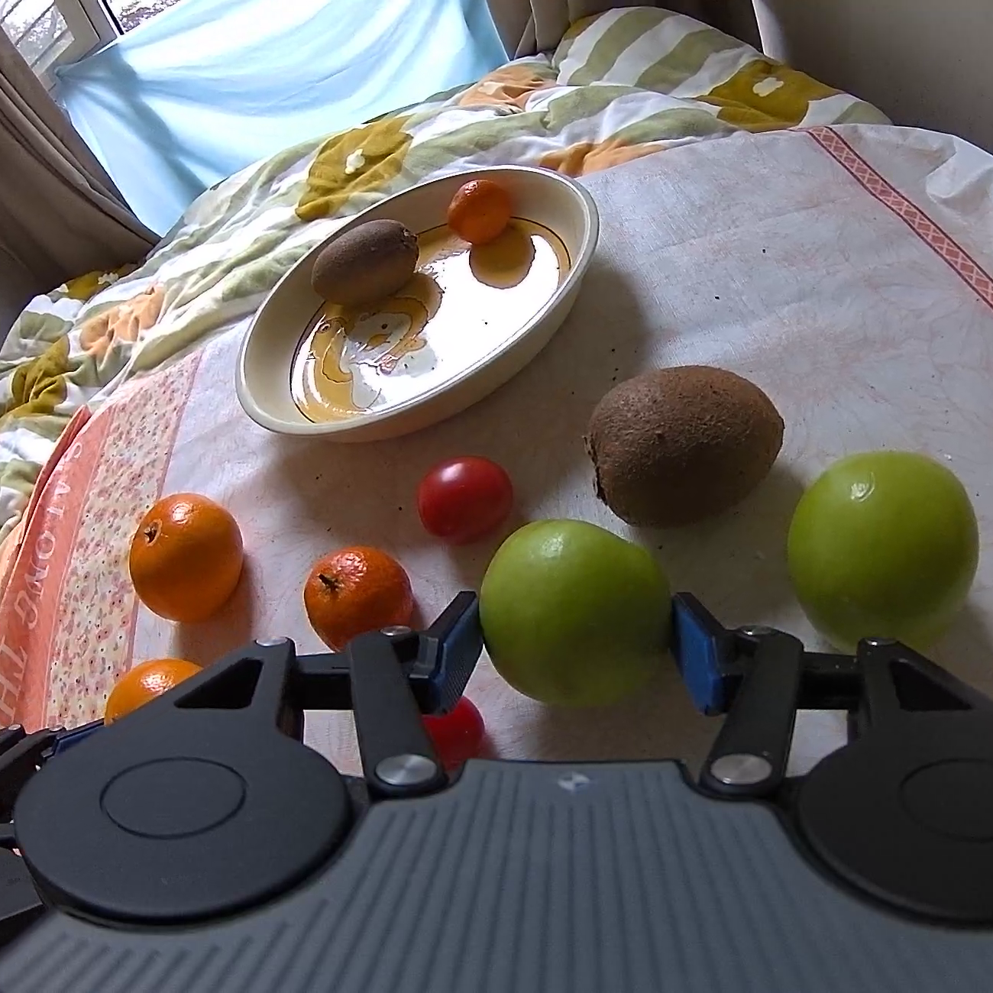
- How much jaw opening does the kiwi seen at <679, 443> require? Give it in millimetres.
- 61 millimetres
